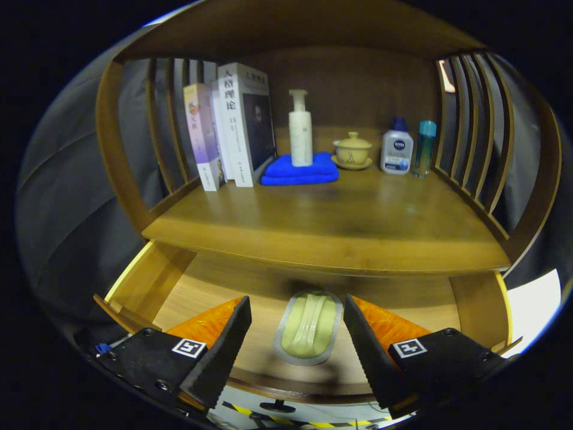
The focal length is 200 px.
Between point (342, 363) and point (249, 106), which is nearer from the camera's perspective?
point (342, 363)

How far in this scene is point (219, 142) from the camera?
12.69 inches

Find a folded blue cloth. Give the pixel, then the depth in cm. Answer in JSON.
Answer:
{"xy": [300, 171], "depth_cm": 34.0}

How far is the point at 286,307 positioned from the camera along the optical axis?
0.802ft

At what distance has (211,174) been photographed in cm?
33.4

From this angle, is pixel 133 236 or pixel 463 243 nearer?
pixel 463 243

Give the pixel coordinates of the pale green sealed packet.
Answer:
(308,327)

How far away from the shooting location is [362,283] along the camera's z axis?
26.6 cm

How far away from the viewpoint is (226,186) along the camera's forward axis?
36.7cm

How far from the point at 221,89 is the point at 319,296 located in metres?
0.39

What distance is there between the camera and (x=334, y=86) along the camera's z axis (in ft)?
1.12

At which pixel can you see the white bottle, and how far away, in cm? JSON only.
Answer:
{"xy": [301, 128], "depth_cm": 33.8}

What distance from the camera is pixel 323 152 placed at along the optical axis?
0.45 m

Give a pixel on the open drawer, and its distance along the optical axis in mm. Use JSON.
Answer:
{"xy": [213, 280], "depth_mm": 299}

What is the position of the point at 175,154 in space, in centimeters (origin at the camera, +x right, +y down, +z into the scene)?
(-21.7, -13.5, 32.0)

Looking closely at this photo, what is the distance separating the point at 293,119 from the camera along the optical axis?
0.33 meters

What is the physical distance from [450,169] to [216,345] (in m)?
0.47

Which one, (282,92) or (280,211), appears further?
(282,92)

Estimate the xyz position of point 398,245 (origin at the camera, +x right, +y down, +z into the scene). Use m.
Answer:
(0.124, 0.038, 0.189)

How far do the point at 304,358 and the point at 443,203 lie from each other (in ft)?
1.10

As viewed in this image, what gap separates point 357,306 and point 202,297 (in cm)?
25.3

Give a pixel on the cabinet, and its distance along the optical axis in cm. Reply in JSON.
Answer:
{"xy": [327, 233], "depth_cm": 22.3}
